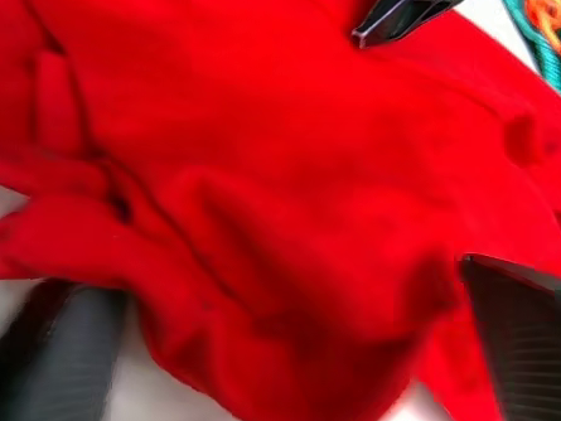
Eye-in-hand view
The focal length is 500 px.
Prompt: From where this photo was taken, how far away is pixel (127, 250)?
Response: approx. 8.3 cm

Prompt: From where this photo was taken, how far away is pixel (469, 174)?
Response: approx. 14.9 cm

Prompt: From where this photo was taken, how far away is pixel (425, 0)?
Response: approx. 15.2 cm

Prompt: From where this photo was taken, how far away is pixel (63, 39)?
Response: approx. 10.5 cm

